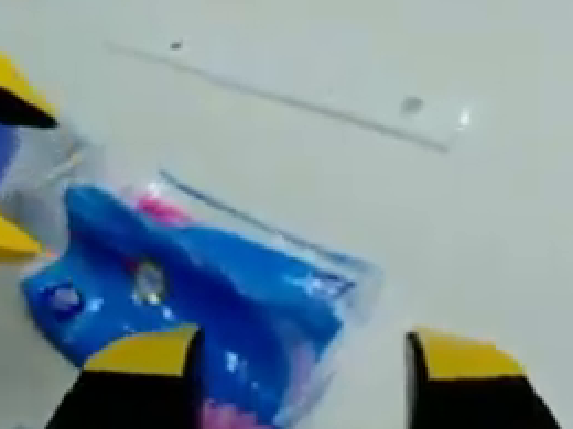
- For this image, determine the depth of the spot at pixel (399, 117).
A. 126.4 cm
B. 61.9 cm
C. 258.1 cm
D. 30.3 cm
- D
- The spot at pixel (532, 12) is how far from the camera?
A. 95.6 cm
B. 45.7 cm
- B
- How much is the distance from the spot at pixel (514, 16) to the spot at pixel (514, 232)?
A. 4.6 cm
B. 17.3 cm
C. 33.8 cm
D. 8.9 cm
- C
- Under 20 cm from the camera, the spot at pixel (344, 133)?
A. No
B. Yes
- A
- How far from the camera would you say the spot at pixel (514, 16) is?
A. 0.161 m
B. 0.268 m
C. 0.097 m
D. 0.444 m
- D
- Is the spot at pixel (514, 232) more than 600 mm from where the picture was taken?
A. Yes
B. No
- B
